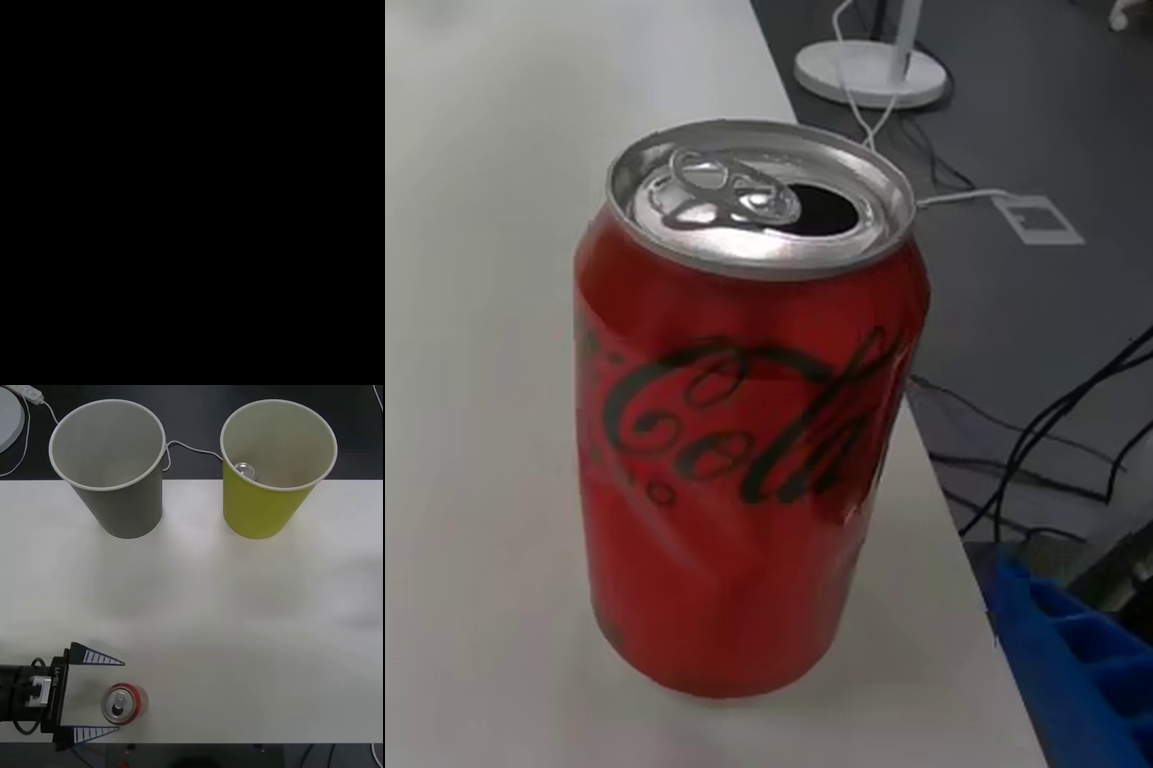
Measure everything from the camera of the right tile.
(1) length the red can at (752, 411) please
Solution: about 12.9 cm
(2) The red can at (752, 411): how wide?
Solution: about 6.1 cm
